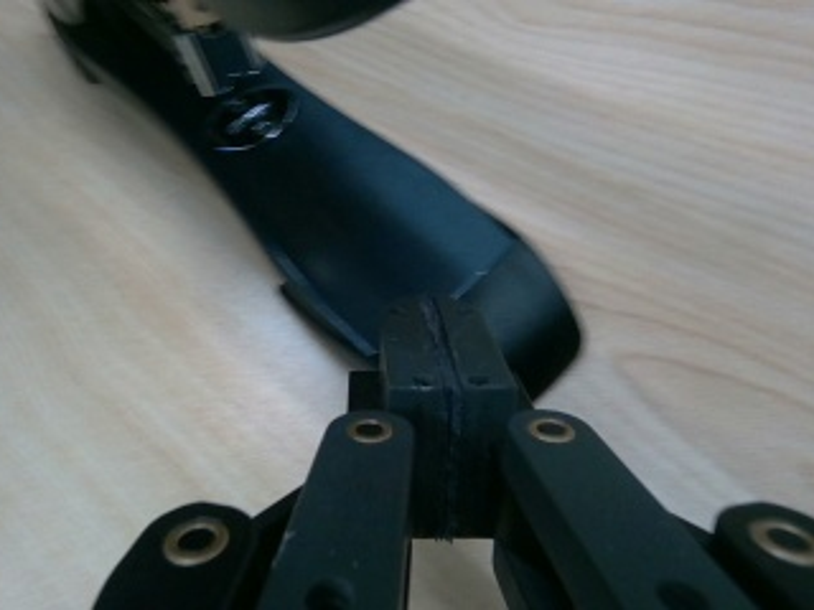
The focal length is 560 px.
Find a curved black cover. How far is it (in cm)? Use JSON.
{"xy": [372, 235], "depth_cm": 13.0}
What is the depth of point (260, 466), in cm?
12.4
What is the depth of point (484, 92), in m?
0.172
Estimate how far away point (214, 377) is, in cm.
13.7
